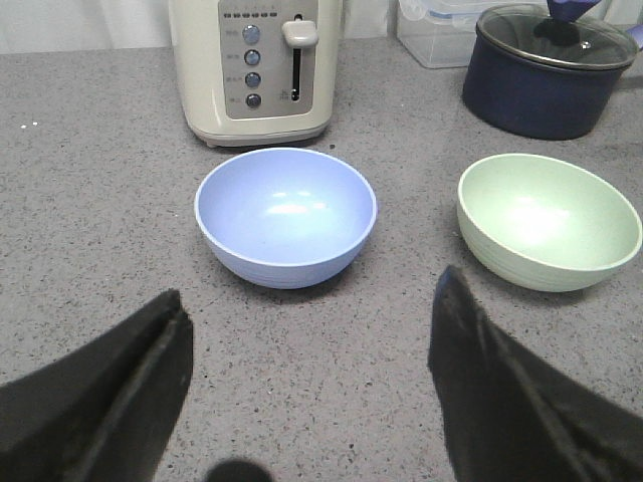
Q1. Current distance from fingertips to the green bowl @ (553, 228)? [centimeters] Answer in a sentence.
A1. From the fingertips, the distance to the green bowl comes to 37.0 centimetres.

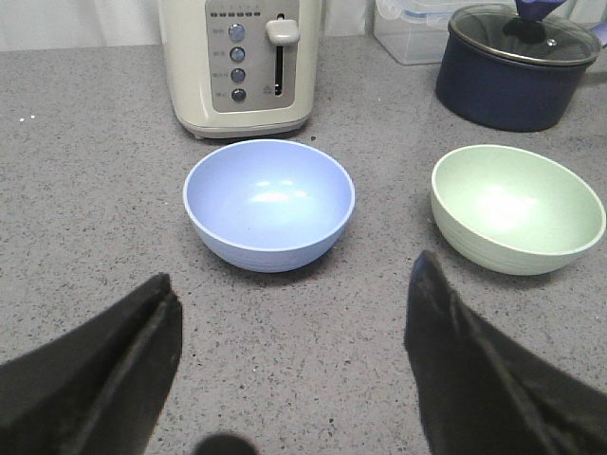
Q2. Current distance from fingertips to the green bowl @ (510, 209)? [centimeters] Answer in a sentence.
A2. From the fingertips, the distance to the green bowl comes to 37.0 centimetres.

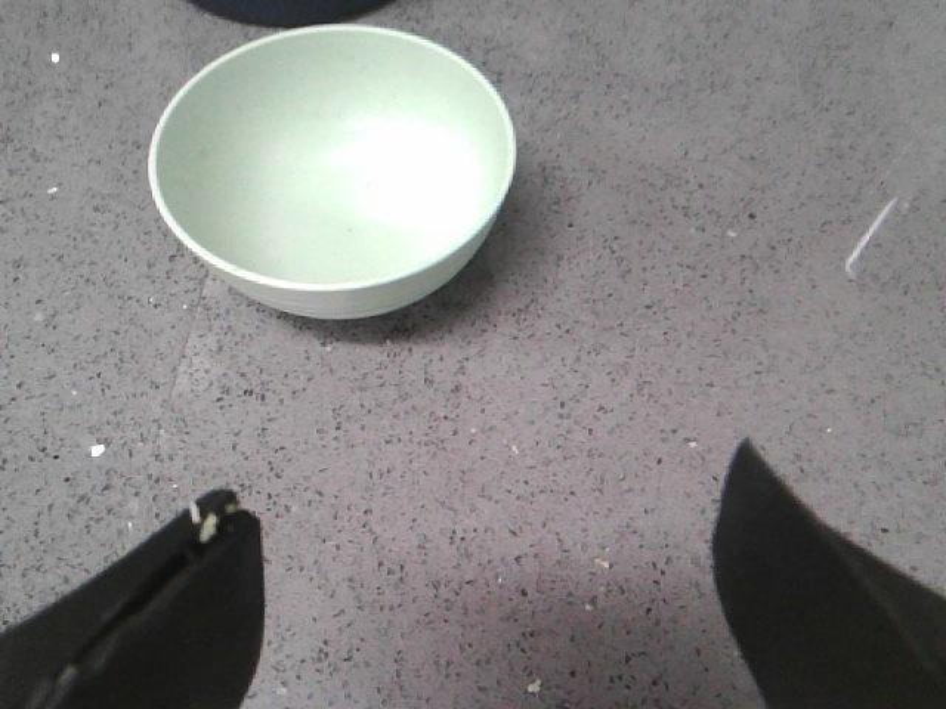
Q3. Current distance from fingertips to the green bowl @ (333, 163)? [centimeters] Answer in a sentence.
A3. From the fingertips, the distance to the green bowl comes to 24.7 centimetres.

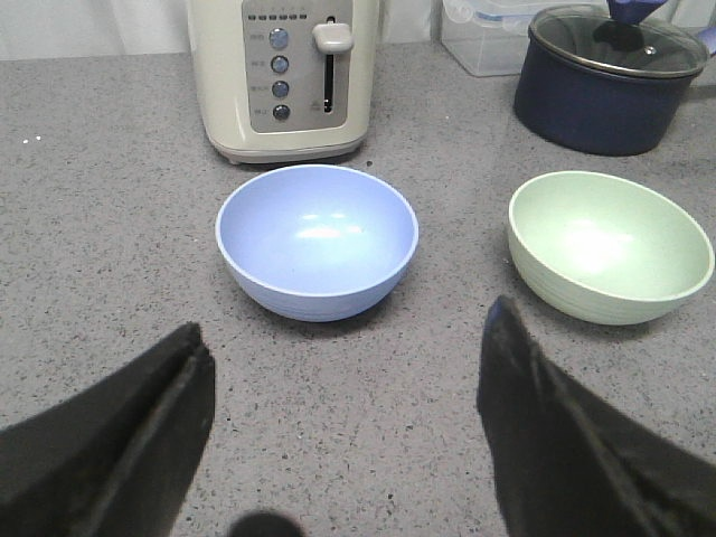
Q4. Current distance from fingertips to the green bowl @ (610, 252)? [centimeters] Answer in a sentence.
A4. From the fingertips, the distance to the green bowl comes to 36.9 centimetres.

